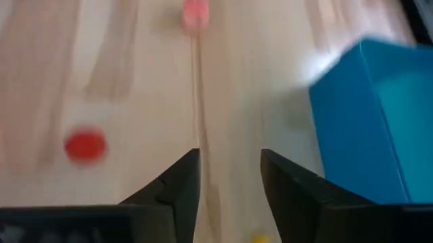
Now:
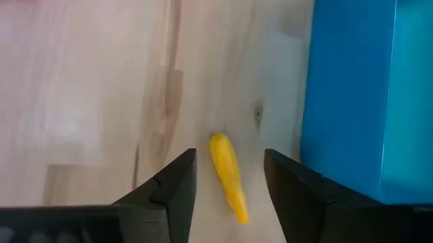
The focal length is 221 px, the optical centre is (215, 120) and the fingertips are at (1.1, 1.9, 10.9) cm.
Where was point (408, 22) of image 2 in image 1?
[390, 91]
